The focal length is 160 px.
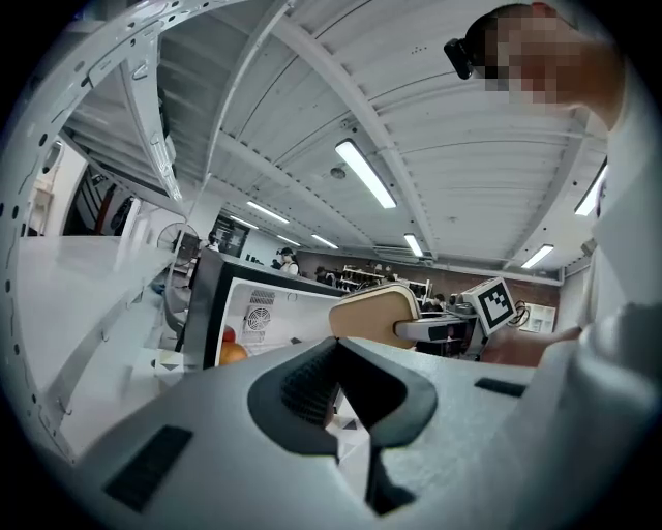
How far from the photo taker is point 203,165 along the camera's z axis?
93.8 centimetres

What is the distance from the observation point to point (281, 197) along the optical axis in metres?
3.59

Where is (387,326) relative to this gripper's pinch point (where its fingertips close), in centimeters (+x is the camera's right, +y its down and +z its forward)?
(8.3, 5.5, 13.4)

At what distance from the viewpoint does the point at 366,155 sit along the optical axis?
1687 millimetres

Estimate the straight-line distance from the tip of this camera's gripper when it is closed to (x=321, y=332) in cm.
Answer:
47.7

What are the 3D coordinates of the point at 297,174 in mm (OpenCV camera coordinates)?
(-651, -1604, 2600)

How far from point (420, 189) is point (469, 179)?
71.1 cm

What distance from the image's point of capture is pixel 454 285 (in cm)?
371.6

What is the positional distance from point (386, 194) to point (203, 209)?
15.942ft

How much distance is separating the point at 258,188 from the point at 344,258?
3.24 m

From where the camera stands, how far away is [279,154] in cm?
214.7

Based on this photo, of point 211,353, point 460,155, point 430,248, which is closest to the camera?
point 211,353

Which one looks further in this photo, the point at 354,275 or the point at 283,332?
the point at 354,275

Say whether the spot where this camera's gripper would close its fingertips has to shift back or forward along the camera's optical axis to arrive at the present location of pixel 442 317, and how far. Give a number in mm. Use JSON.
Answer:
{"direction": "forward", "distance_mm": 105}

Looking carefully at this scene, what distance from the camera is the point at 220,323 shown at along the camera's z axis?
225 mm

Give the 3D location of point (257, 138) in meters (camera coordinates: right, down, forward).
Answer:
(-1.129, -1.846, 1.829)

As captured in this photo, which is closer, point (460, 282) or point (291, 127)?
point (291, 127)

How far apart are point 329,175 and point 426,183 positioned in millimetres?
1510

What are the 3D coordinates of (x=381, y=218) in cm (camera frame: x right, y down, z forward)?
(107.0, -96.5, 333.2)

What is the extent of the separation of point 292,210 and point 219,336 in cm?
440.6

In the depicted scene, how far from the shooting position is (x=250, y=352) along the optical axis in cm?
45.8

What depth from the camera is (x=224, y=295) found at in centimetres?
22.9

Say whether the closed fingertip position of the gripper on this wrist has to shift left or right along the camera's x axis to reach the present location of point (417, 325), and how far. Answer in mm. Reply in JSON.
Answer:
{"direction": "right", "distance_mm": 115}

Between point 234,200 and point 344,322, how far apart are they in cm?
523.5

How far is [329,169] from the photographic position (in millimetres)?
2255

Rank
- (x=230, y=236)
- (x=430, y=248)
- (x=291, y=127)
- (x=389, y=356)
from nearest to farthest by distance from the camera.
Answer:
(x=389, y=356) < (x=291, y=127) < (x=430, y=248) < (x=230, y=236)

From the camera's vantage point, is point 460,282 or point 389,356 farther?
point 460,282
